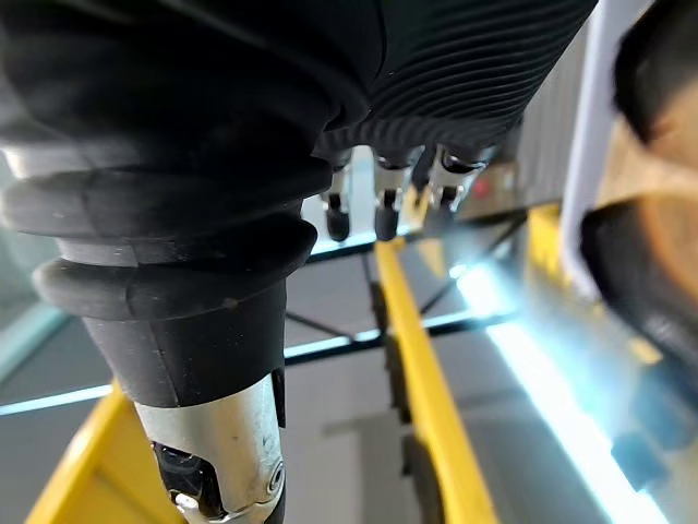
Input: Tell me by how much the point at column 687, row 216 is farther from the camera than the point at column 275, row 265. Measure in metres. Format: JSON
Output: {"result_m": 0.124}
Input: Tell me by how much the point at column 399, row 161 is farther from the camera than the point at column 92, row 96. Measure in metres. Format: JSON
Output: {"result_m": 0.118}
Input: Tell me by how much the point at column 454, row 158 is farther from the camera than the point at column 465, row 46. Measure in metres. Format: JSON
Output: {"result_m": 0.070}
